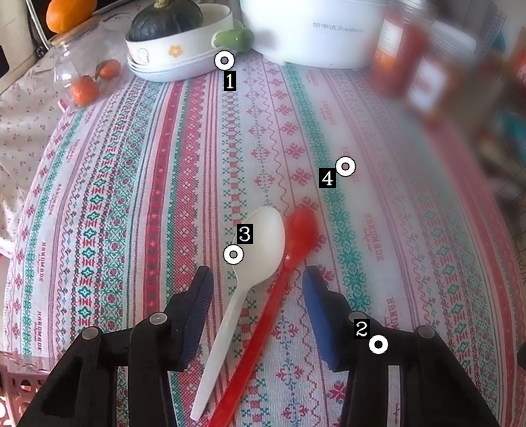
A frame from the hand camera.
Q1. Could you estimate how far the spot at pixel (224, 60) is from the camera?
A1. Roughly 10.8 in

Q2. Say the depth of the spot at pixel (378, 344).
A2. Roughly 2.5 in

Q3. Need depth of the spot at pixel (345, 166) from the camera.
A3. Roughly 8.2 in

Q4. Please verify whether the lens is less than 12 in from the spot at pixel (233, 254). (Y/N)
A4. Y

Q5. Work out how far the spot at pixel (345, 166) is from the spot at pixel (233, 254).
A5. Roughly 5.0 in

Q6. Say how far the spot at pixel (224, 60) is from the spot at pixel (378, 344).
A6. Roughly 13.3 in

